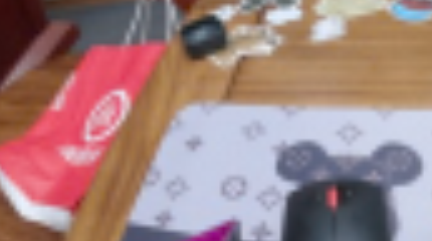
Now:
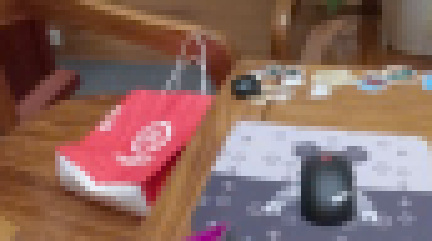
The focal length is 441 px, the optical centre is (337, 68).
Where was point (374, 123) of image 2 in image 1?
[427, 85]
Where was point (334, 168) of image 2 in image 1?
[349, 221]
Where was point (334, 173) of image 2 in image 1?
[350, 236]
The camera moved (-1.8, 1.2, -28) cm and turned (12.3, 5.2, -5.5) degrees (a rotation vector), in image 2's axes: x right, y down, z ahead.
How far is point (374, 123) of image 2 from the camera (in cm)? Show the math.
Match in image 1: (427, 85)
Lens distortion: small
Without the rotation = (427, 85) rotated by (-12.3, -5.2, 5.5) degrees = (381, 188)
Shift in y = 188 - 123 = 65 px
Pixels from centre = 188 - 68 = 120 px
Depth = (focal length × move down - pixels from centre × move ahead) / shift = (441 × 1.2 - 120 × (-28)) / 65 = (529.2 - (-3360)) / 65 = 3889.2 / 65 = 59.8 cm
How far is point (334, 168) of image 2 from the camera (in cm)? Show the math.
Match in image 1: (349, 221)
Lens distortion: too large to triangulate
Estimated depth ≈ 46.2 cm
